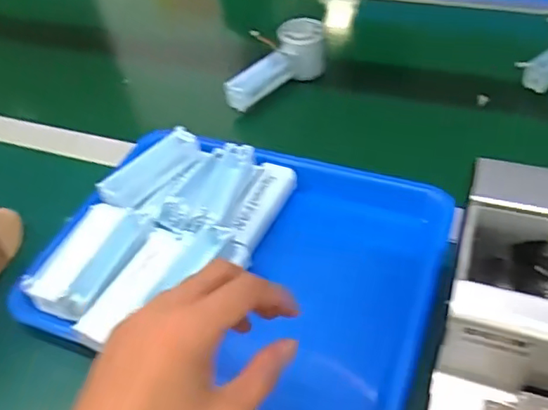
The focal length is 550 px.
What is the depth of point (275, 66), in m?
0.652
